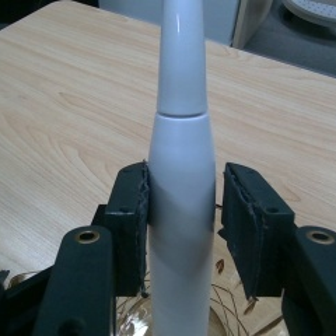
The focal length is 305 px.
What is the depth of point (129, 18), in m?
0.432
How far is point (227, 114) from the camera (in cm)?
30.6
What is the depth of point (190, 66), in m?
0.084
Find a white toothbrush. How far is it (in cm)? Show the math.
Position in the image: (182, 174)
Edge pixels: (148, 167), (214, 167)
Size in the image = 214 - 148 = 66 px
True size ≈ 2.0 cm
Distance = focal length * true size / size in the image = 305 * 2.0 / 66 = 9.2 cm
